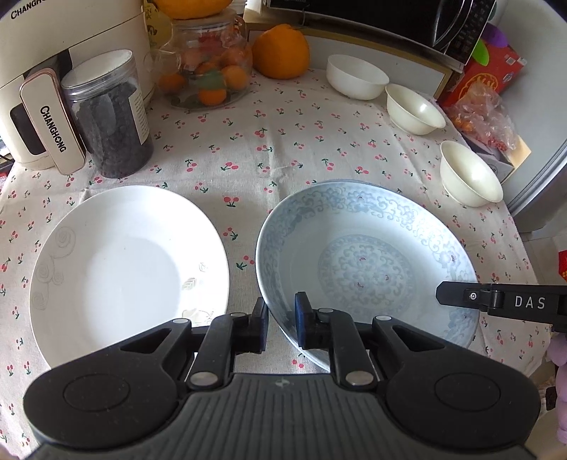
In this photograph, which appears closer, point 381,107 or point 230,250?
point 230,250

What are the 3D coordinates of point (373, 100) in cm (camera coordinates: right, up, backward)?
(15.9, 24.1, -38.8)

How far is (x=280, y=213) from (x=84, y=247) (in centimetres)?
17.2

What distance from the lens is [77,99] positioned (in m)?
0.143

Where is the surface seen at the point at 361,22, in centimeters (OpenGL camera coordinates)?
(13.8, 37.4, -31.8)

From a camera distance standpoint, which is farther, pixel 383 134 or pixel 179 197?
pixel 383 134

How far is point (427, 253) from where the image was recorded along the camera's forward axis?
20.4cm

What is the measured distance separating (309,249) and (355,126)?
0.746 feet

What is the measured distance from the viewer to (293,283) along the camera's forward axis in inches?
7.05

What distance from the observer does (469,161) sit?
1.000 ft

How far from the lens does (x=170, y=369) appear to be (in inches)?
2.56

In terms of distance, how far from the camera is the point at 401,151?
32.4 cm

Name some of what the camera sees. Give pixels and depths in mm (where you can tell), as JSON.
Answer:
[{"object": "microwave", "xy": [407, 17]}, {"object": "plain white plate", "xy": [128, 272], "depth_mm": 186}, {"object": "dark jar", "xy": [106, 113], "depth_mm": 169}, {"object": "white appliance", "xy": [46, 71]}, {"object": "blue-patterned plate", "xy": [365, 262], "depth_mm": 204}]

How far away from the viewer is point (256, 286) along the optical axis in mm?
199

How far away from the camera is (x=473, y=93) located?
1.714 ft

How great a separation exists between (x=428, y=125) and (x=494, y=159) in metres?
0.479

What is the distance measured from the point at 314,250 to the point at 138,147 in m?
0.197

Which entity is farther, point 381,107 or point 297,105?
point 381,107
